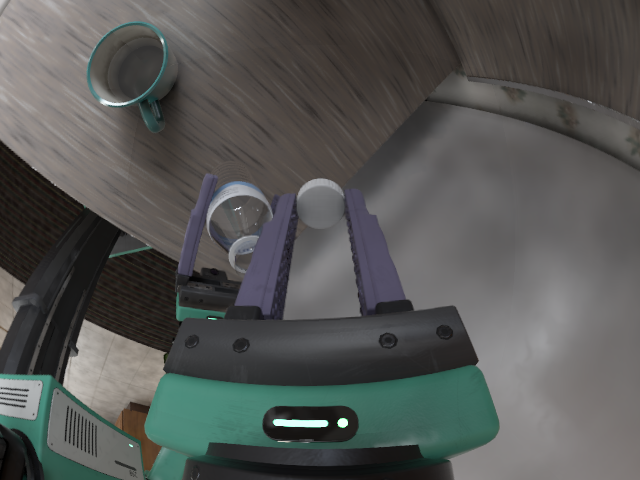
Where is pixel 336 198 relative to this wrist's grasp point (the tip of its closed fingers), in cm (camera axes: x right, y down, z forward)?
(1.0, 0.0, -1.4)

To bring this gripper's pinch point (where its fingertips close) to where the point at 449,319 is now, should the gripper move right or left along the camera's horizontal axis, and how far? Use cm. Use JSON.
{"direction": "right", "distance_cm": 3.4}

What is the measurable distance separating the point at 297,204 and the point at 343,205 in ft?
0.095

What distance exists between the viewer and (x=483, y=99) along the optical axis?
404mm

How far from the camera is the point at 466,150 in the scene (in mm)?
399

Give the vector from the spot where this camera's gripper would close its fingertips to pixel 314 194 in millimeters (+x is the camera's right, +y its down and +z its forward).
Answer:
(-4, -3, -15)

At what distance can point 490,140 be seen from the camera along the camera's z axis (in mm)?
371

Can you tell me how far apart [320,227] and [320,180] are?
31mm

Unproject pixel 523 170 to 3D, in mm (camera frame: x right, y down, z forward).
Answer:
(335, -114, 302)

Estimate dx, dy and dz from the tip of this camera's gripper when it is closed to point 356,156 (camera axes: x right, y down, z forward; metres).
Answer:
(0.058, -0.108, 0.215)

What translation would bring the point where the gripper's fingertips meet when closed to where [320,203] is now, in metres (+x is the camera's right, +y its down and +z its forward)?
(0.000, 0.003, -0.012)

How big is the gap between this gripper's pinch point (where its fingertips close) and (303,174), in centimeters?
20.9

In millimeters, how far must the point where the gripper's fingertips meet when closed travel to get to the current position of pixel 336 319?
113

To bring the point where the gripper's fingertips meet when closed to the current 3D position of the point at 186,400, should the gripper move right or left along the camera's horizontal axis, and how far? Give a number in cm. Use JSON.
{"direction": "left", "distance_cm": 3.1}

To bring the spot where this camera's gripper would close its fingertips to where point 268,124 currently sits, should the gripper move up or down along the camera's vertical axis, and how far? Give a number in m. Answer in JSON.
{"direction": "up", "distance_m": 0.128}

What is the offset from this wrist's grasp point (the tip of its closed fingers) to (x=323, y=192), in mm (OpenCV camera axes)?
(1, -4, -16)

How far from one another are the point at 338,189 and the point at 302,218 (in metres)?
0.030

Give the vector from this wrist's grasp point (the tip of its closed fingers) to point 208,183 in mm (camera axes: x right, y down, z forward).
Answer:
(-98, -24, 32)

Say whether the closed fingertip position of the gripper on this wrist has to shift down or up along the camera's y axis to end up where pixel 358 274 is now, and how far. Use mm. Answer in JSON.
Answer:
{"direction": "down", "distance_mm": 40}

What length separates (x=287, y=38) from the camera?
24.7 centimetres
